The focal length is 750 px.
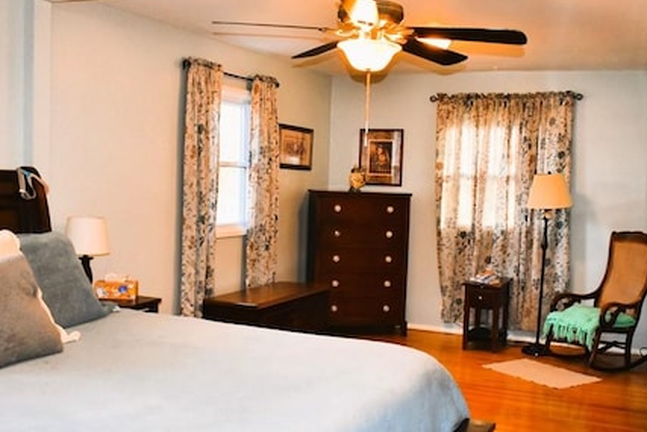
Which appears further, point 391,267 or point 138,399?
point 391,267

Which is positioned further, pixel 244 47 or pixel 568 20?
pixel 244 47

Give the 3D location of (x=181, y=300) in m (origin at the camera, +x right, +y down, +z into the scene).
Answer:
(-1.02, 0.61, 5.35)

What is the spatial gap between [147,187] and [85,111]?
0.75m

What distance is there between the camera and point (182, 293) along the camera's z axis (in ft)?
17.5

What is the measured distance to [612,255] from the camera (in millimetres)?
6514

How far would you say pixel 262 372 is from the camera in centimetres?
252

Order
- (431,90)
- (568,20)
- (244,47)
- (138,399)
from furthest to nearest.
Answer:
(431,90), (244,47), (568,20), (138,399)

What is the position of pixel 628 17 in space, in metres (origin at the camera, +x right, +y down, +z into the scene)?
(1.84, -1.19, 4.67)

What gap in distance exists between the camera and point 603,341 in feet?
21.8

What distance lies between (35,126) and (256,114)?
2375 mm

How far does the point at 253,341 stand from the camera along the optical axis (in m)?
2.98

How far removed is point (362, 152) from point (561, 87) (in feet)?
6.51

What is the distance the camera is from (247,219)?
627 centimetres

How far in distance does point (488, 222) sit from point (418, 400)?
4.84 m

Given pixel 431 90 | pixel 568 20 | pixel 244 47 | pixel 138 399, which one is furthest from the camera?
pixel 431 90

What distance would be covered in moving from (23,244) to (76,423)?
55.1 inches

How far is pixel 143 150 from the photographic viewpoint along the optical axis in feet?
16.6

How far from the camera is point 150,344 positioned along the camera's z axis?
2862 mm

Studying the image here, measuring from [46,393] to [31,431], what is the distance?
0.33 m

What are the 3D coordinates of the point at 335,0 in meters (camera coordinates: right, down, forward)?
(0.07, -1.24, 4.41)

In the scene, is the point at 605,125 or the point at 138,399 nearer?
the point at 138,399

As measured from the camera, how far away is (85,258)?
4.25m
